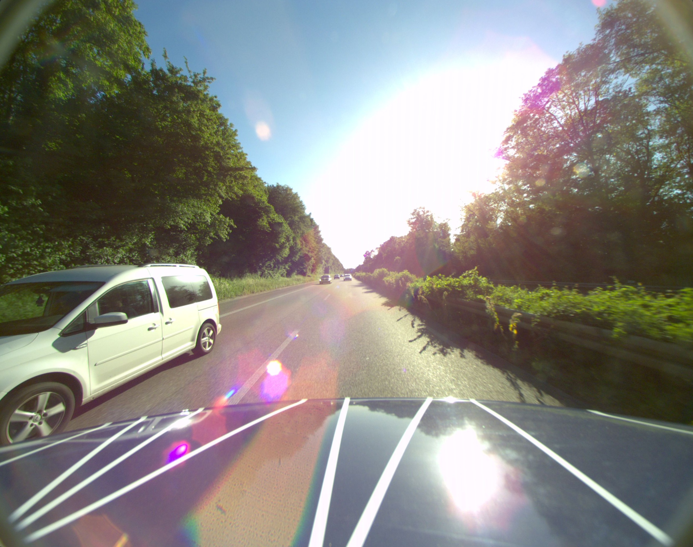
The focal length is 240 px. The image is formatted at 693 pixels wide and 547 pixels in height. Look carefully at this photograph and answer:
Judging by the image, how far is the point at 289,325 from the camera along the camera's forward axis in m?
8.07

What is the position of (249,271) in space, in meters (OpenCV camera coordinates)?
(-11.83, -0.52, 29.16)

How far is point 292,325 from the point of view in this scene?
8091mm

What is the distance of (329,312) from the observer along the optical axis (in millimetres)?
10736

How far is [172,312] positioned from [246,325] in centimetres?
454

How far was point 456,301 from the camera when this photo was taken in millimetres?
6866

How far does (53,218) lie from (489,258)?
3968cm

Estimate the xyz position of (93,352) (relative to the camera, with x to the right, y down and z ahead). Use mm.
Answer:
(-2885, 867, 2758)

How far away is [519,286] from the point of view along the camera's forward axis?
24.3 metres

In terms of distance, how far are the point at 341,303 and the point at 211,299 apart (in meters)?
8.51

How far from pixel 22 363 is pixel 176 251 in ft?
57.5

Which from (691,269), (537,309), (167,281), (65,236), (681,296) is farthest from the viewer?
(691,269)

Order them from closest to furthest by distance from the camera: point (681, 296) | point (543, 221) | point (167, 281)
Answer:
1. point (167, 281)
2. point (681, 296)
3. point (543, 221)

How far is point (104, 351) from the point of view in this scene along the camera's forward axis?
286 cm

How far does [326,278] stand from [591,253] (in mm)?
30665

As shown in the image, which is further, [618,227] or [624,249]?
[618,227]

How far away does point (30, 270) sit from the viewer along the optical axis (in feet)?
32.5

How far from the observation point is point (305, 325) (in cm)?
805

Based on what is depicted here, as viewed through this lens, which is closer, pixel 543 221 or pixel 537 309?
pixel 537 309

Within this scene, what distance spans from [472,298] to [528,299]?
4.22ft

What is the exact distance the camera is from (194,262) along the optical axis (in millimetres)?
19109

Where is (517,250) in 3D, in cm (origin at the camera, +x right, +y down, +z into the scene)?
(1904, -295, 2736)

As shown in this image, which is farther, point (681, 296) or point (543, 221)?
point (543, 221)
